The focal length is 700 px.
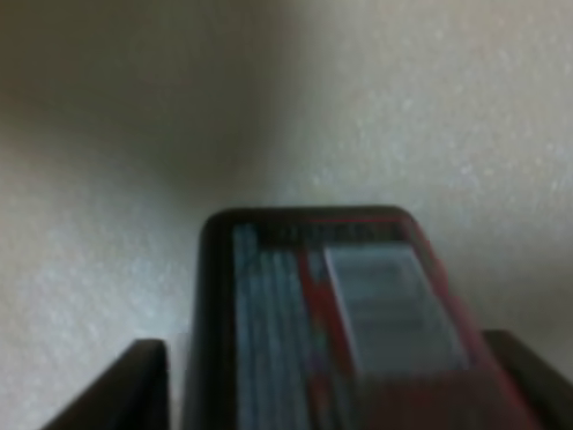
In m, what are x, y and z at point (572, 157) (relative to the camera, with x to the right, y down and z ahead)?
(0.057, -0.011, 0.140)

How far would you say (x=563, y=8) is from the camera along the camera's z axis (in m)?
0.13

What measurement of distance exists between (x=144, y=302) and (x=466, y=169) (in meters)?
0.07

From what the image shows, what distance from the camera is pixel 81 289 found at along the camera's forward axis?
0.465 ft

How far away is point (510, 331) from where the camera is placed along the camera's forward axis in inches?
5.91

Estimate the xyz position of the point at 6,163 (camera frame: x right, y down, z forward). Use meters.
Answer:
(-0.052, -0.010, 0.133)

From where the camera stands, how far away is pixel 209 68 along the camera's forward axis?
0.13m

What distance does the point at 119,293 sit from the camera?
143 mm

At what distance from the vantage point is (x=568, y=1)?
0.13 meters

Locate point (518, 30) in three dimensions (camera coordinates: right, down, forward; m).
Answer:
(0.043, -0.034, 0.131)

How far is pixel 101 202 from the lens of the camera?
0.14 meters

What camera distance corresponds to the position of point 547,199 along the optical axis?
0.467 ft

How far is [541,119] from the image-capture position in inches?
5.40

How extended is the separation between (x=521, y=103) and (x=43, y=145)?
0.09 m

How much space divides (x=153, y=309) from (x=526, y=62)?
0.09 meters

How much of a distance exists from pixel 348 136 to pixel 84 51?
0.166 feet

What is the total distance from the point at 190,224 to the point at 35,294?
0.110ft

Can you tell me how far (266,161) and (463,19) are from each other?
0.149 ft
